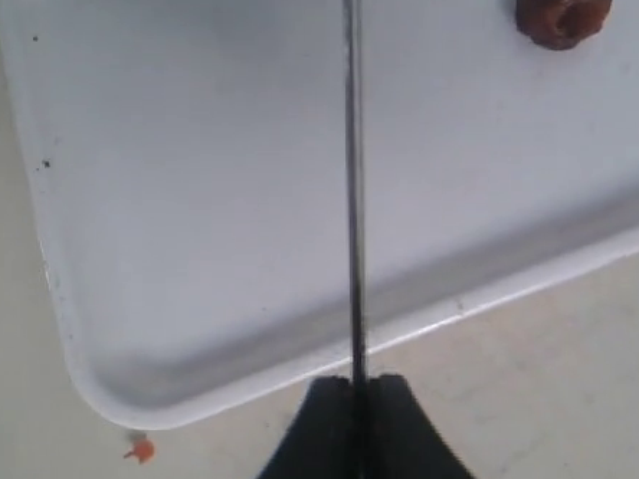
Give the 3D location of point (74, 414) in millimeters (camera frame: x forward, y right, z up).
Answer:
(223, -75, -54)

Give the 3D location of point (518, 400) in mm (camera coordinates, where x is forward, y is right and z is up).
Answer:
(195, 55, -45)

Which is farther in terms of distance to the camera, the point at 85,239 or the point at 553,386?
the point at 85,239

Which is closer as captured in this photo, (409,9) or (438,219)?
(438,219)

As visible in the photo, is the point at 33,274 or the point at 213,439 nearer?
the point at 213,439

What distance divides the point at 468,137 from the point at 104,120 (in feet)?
0.410

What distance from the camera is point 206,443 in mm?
212

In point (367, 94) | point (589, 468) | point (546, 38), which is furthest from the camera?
point (367, 94)

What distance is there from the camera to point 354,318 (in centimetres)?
21.2

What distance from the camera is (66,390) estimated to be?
22.6 cm

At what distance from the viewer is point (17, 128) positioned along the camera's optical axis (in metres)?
0.252

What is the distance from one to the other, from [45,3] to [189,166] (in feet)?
0.300

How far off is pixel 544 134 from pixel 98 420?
161mm

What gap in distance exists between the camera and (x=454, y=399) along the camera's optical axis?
19.9cm

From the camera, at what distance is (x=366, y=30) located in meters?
0.236

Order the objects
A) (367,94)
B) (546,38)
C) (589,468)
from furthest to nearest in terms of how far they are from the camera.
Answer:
1. (367,94)
2. (546,38)
3. (589,468)

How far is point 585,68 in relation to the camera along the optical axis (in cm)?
21.6

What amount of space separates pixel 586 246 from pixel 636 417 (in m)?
0.047

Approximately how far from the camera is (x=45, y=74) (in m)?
0.259

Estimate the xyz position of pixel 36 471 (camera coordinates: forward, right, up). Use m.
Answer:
(0.221, -0.085, -0.070)

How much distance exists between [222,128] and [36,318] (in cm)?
8.6

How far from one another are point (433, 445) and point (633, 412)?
0.120m

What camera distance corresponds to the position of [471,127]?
0.718ft
